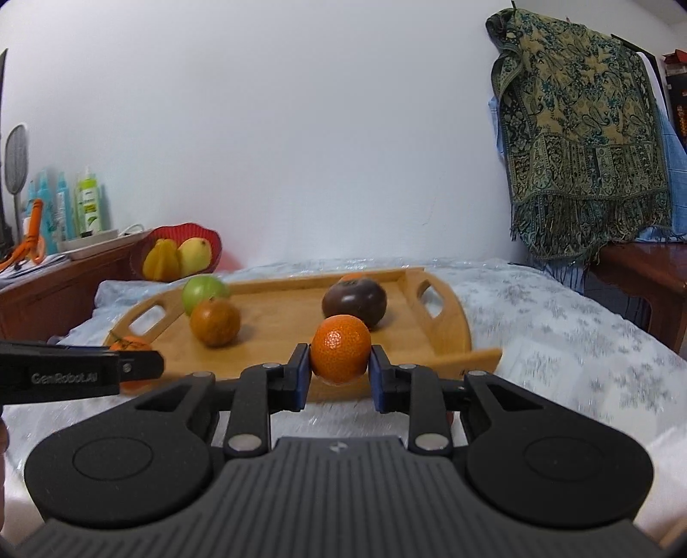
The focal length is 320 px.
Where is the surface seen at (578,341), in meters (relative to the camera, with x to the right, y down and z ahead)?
(0.246, 0.069, 0.260)

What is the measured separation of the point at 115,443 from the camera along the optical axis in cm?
4.7

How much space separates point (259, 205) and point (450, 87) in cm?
56.7

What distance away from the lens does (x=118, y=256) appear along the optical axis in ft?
1.93

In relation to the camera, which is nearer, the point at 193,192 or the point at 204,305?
the point at 204,305

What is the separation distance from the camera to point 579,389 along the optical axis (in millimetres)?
194

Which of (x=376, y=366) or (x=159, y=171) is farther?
(x=159, y=171)

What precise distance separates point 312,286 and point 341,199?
13.88 inches

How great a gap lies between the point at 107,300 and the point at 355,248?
569 millimetres

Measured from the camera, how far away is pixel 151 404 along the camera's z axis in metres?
0.07

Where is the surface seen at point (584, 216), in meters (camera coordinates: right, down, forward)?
(0.567, -0.135, 0.579)

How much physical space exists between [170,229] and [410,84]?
2.287 feet

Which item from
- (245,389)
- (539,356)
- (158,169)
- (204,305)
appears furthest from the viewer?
(158,169)

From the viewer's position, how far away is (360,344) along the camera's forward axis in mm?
134

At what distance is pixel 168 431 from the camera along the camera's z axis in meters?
0.06

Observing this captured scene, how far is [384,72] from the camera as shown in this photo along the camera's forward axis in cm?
66.0

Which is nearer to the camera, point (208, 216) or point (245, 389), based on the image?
point (245, 389)

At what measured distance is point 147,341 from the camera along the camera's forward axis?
0.32 metres

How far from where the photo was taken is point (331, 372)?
13.1cm

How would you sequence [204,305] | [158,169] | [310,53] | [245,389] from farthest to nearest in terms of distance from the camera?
[158,169], [310,53], [204,305], [245,389]

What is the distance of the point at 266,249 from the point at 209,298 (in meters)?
0.47

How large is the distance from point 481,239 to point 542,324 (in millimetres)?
492

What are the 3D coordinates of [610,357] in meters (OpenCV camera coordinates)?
(0.264, 0.081, 0.222)
